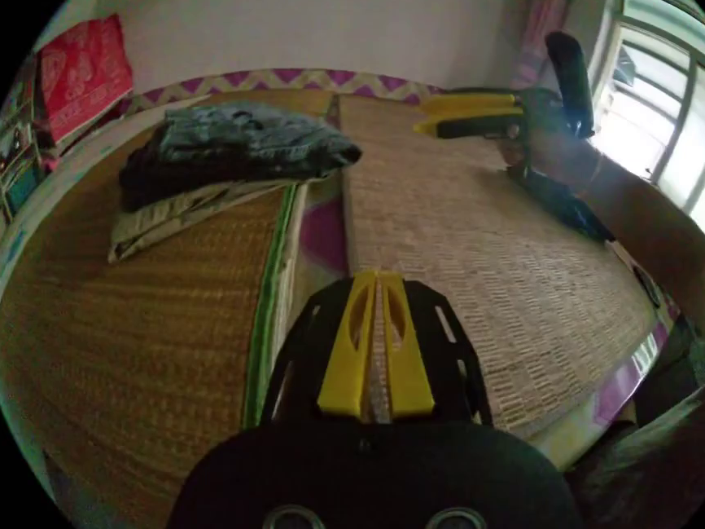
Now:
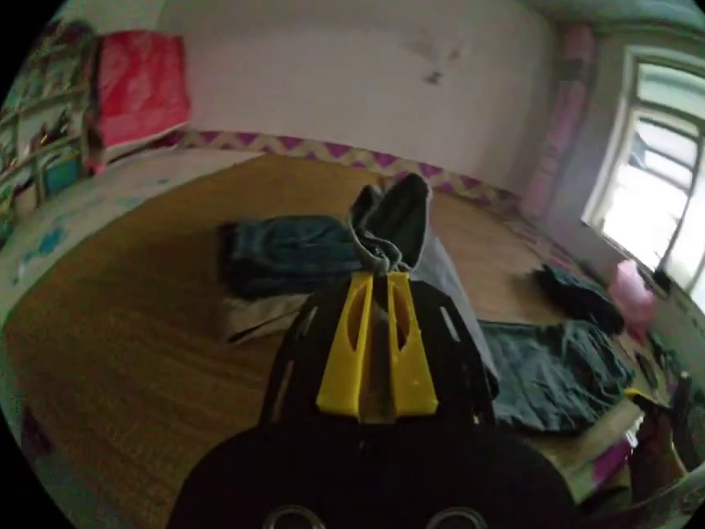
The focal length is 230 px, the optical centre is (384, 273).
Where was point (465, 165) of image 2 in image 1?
[432, 75]
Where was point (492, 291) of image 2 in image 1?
[452, 183]
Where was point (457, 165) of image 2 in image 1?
[424, 76]
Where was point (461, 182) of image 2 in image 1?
[428, 93]
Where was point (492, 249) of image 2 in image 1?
[459, 150]
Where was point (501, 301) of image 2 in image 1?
[463, 193]
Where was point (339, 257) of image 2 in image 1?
[242, 149]
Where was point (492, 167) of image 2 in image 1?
[463, 77]
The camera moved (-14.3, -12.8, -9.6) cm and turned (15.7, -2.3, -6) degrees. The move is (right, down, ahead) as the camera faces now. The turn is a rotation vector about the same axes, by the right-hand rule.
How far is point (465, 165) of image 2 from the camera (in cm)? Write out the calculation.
Match in image 1: (432, 75)
Lens distortion: too large to triangulate
Estimated depth ≈ 200.9 cm
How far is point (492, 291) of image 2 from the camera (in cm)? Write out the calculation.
Match in image 1: (452, 183)
Lens distortion: too large to triangulate
Estimated depth ≈ 79.4 cm
